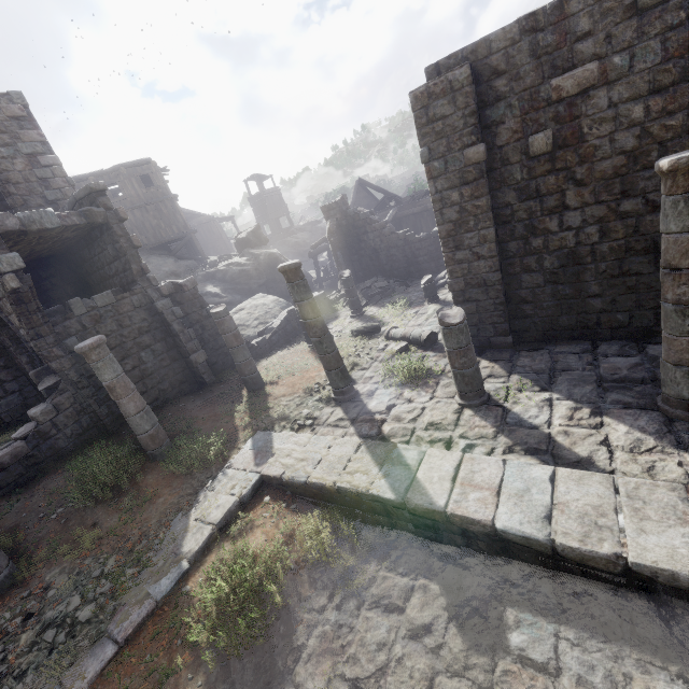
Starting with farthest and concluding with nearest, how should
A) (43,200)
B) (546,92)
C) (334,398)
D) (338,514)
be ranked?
(43,200)
(334,398)
(546,92)
(338,514)

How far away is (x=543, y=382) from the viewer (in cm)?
754

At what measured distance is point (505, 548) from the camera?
477 cm

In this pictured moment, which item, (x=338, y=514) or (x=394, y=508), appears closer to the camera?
(x=394, y=508)

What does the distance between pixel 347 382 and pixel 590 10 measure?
8.76 m

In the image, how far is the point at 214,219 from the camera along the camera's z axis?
142ft

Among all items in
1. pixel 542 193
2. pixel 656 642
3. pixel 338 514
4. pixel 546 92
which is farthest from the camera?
pixel 542 193

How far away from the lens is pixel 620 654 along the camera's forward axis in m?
3.56

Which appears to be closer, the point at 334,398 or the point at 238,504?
the point at 238,504

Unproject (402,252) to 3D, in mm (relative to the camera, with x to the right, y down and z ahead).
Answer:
(3341, -5340, 19984)

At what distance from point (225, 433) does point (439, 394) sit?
5639 mm

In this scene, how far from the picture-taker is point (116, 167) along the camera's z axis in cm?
2548

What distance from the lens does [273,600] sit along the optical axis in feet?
17.3

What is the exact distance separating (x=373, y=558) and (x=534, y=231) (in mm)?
7575

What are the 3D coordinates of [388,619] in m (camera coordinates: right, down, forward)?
(0.57, 3.63, 4.54)

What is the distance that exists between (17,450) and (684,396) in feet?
45.2

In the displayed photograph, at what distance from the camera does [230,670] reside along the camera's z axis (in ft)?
15.1

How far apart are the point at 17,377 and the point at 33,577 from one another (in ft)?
28.8

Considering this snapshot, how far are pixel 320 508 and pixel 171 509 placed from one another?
10.8ft

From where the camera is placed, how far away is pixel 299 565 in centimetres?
566

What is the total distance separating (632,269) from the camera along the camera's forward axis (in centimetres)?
742

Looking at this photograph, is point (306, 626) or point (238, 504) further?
point (238, 504)

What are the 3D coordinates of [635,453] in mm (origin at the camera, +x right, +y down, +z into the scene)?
(4431, 1663, 5242)
